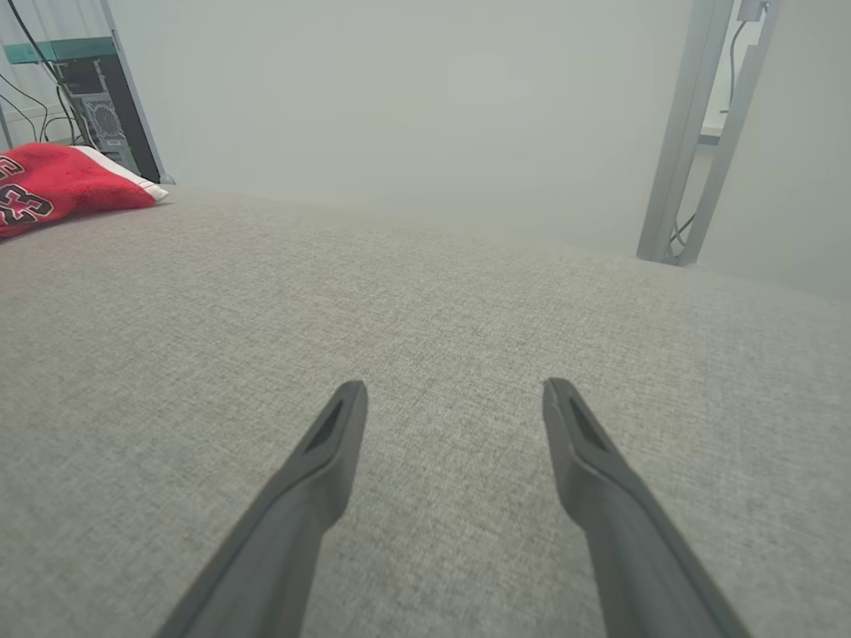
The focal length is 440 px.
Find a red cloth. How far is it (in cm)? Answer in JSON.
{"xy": [12, 191], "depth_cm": 28.1}
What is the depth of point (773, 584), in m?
0.085
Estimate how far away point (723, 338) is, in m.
0.158
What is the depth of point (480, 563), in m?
0.085
